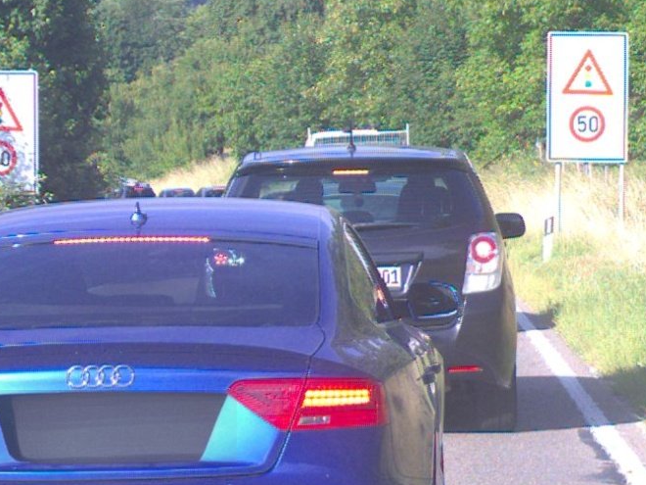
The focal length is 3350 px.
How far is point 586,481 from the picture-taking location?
621 inches

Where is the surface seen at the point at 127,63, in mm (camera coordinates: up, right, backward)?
(3294, -3607, -62341)

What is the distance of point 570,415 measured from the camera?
20006 millimetres

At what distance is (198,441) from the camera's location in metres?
9.34

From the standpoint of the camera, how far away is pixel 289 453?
9.21 metres

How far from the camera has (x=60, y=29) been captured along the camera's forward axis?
61106 mm

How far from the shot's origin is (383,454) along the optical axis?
30.3 ft

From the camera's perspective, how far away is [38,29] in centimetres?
6076

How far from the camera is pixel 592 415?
19993 mm

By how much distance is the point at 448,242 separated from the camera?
1800 centimetres
